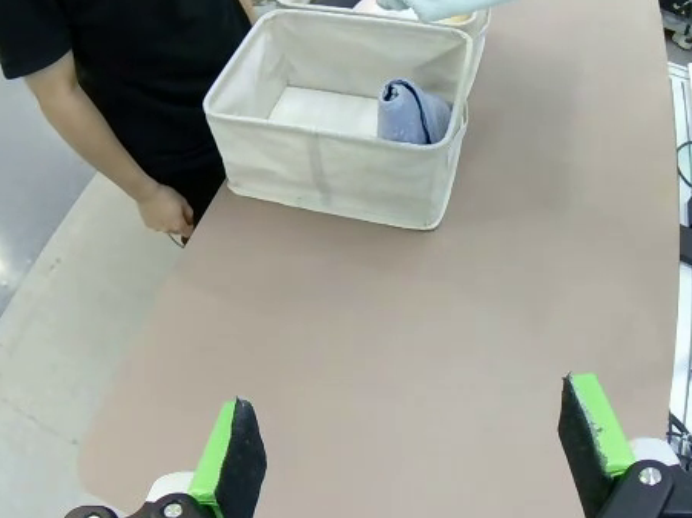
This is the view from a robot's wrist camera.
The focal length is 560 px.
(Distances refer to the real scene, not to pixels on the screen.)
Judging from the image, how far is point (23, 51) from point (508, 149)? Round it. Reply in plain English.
Just about 0.65 m.
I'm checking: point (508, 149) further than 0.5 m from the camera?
Yes
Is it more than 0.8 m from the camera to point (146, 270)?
Yes
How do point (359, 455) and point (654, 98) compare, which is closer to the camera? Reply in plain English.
Point (359, 455) is in front.
